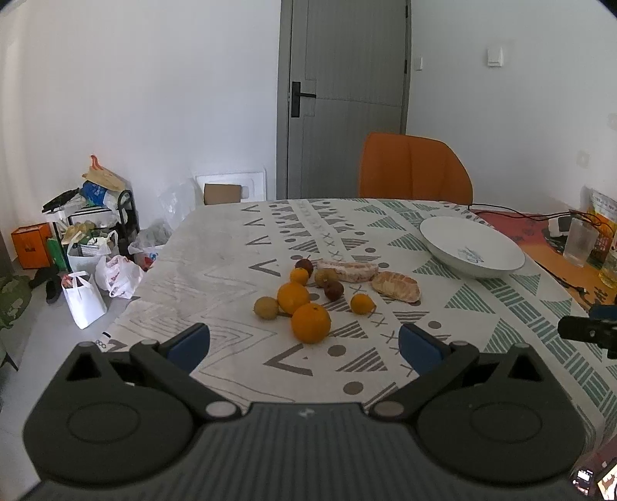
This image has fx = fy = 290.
**Question:** Estimate how far point (494, 185) lies from point (83, 254) in the physical scene. (Unit: centimeters) Answer in JSON.
**Answer:** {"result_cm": 228}

**Question:** Estimate how far point (383, 109) lies from point (307, 75) in the physical scene. (Unit: centimeters) Answer in JSON.
**Answer:** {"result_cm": 57}

**Question:** Estimate how far point (320, 383) lies from point (174, 67) in the physical scene. (Unit: centimeters) Answer in JSON.
**Answer:** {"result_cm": 190}

**Question:** Am I right that point (174, 67) is closer to the camera than point (320, 383), or not? Answer in JSON.
**Answer:** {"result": false}

**Question:** Give me the range from the camera to point (494, 185). (Unit: centimeters) Answer in JSON.
**Answer:** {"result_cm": 109}

**Question:** From the camera's point of view, is point (83, 254) more than 60 cm away? Answer in JSON.
**Answer:** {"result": true}

**Question:** Looking at this photo, what's the depth of point (307, 75) (centimeters)? Answer in JSON.
**Answer:** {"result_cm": 154}

